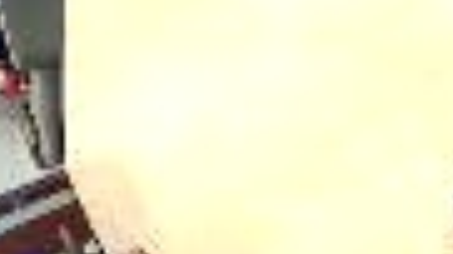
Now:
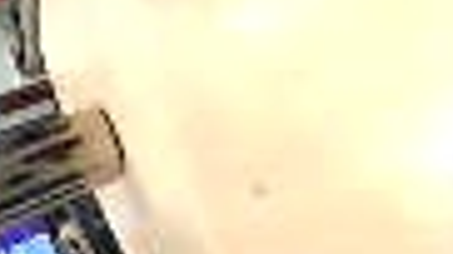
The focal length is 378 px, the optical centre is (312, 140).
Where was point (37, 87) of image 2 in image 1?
[56, 176]
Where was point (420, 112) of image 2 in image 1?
out of view
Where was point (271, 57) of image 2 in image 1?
out of view
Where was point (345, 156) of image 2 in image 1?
out of view
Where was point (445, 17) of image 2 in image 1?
out of view
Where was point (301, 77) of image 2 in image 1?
out of view
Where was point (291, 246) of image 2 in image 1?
out of view
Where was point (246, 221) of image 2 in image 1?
out of view
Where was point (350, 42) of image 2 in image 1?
out of view
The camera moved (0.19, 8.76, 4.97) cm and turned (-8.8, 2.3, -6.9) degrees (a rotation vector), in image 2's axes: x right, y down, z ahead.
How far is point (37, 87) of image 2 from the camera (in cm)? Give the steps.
In image 1: (56, 176)
Lens distortion: too large to triangulate
Depth ≈ 363.4 cm
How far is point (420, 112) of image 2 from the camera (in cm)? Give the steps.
In image 1: out of view, so can't triangulate
Depth ≈ 13.3 cm
